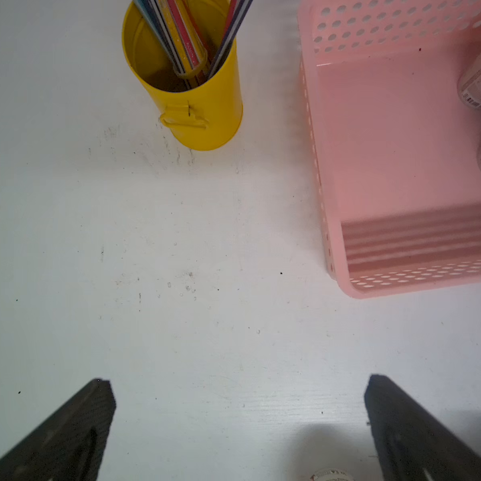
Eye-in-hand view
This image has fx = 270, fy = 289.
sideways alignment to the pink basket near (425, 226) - 20.4cm right.
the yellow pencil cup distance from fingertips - 21.0cm.
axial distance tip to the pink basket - 20.8cm.
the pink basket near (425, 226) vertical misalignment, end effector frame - 3.7cm down.
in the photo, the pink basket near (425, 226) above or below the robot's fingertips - Above.
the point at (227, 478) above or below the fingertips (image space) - Below.
